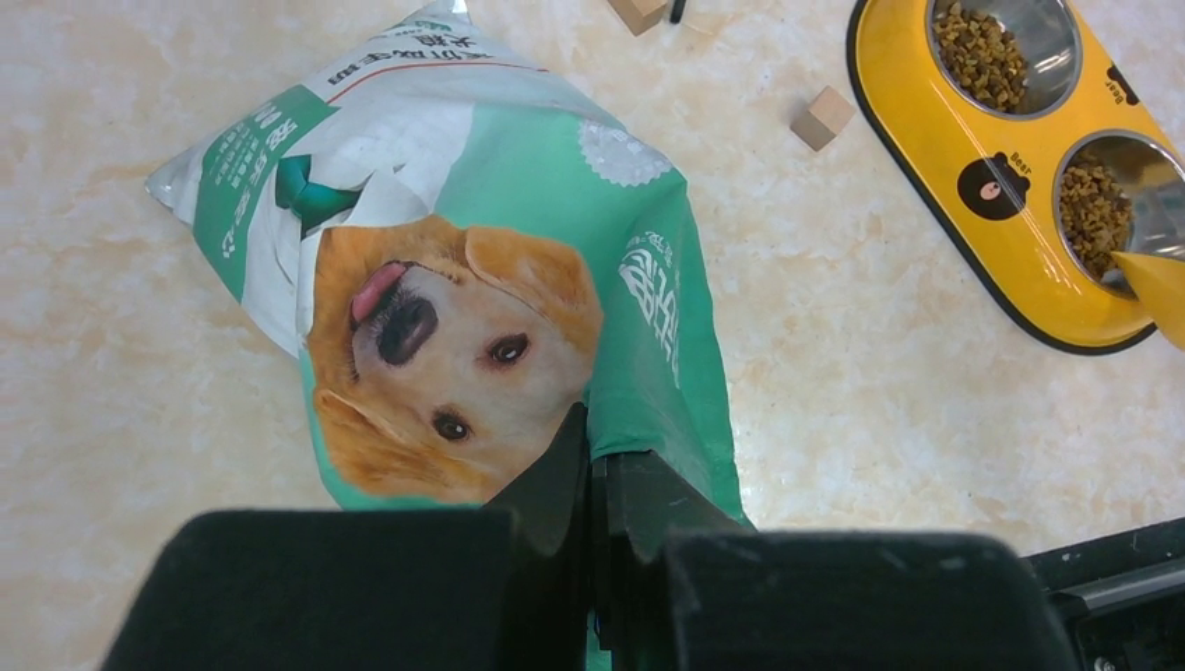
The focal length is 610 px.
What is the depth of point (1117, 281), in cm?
48.9
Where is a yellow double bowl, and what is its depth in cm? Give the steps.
Position in the image: (981, 157)
Edge pixels: (946, 228), (1135, 94)
Size in pixels = √((1135 − 946)² + (228 − 94)²) = 232 px
Physical size ≈ 18.8 cm
Depth = focal length × physical size ÷ size in pixels = 610 × 18.8 ÷ 232 = 49.4 cm
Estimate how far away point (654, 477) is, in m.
0.095
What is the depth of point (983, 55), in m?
0.504
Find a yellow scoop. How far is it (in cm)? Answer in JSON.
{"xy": [1153, 273], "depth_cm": 42.8}
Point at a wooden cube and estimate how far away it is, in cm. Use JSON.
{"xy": [825, 118], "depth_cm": 45.6}
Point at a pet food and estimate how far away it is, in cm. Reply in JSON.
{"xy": [981, 56], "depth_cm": 50.4}
